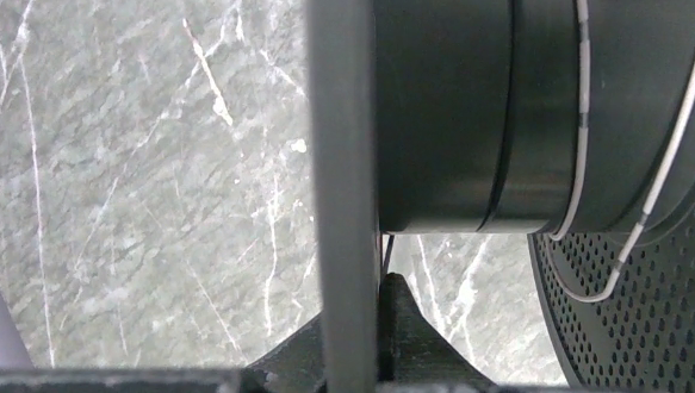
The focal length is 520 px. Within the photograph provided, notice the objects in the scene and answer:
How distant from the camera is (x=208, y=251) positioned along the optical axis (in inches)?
18.27

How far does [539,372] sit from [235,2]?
40.4 cm

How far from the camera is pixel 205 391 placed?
0.111 feet

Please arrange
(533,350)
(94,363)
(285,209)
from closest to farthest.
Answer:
(533,350) < (285,209) < (94,363)

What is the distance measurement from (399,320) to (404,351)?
16 mm

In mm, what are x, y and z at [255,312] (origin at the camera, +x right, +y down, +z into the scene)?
(-78, 100, 450)

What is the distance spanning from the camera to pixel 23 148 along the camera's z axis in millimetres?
518

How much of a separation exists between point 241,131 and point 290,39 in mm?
89

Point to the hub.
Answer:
[458, 87]

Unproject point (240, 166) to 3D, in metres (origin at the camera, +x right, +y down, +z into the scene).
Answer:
(-0.091, -0.026, 0.459)

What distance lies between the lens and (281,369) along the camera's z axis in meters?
0.08

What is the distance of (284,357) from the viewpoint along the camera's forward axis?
0.280 feet

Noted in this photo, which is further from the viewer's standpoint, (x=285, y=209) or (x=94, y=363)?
(x=94, y=363)

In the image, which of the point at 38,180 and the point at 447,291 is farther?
the point at 38,180

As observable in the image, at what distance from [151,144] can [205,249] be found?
0.11m

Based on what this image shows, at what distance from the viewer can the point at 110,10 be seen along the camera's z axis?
499mm

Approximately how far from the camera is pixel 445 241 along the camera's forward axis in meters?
0.41

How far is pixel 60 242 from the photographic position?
0.50 metres
